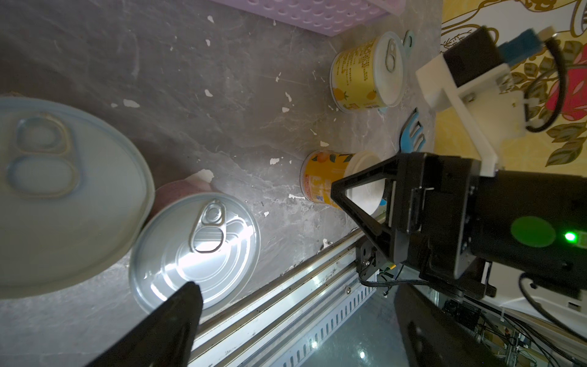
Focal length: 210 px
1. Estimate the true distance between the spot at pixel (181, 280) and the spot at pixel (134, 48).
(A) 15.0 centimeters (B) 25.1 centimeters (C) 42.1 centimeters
(A)
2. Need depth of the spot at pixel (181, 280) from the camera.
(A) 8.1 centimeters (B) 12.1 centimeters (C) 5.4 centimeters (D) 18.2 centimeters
(B)
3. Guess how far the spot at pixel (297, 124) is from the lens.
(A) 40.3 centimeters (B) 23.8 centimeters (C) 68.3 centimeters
(B)
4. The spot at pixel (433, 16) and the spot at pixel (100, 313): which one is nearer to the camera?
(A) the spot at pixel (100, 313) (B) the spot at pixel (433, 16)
(A)
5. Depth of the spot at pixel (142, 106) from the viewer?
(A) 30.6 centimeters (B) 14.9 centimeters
(B)
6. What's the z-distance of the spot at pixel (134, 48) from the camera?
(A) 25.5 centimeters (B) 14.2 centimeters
(B)
